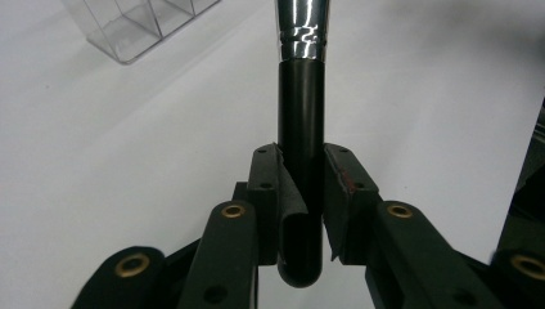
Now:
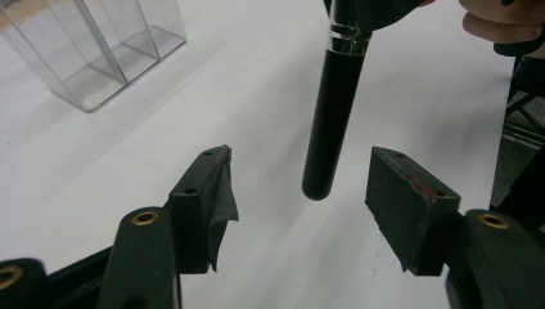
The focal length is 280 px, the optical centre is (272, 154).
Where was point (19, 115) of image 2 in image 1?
[57, 60]
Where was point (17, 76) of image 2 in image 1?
[53, 21]
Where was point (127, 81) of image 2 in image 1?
[162, 36]
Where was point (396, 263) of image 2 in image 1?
hidden
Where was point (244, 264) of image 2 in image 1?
hidden
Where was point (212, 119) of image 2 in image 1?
[245, 81]
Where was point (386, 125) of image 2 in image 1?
[418, 104]
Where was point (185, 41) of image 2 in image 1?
[220, 0]
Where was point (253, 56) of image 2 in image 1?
hidden
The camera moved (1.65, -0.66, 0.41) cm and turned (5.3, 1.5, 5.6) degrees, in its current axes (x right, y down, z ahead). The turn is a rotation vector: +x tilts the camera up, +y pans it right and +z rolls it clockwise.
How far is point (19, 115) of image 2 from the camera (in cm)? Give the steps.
Match in image 1: (57, 60)
Lens distortion: small
With the camera's turn undone = (57, 60) rotated by (-5.3, -1.5, -5.6) degrees = (43, 108)
Shift in x = 43 - 19 = 24 px
Pixels from centre = 43 - 272 = -229 px
Depth = (focal length · move right - pixels from centre · move ahead) / shift = (280 · 1.65 - (-229) · 0.41) / 24 = (462 - (-93.89)) / 24 = 555.89 / 24 = 23.2 cm
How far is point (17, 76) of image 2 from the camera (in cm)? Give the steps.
Match in image 1: (53, 21)
Lens distortion: small
With the camera's turn undone = (53, 21) rotated by (-5.3, -1.5, -5.6) degrees = (38, 71)
Shift in x = 38 - 17 = 21 px
Pixels from centre = 38 - 272 = -234 px
Depth = (focal length · move right - pixels from centre · move ahead) / shift = (280 · 1.65 - (-234) · 0.41) / 21 = (462 - (-95.94)) / 21 = 557.94 / 21 = 26.6 cm
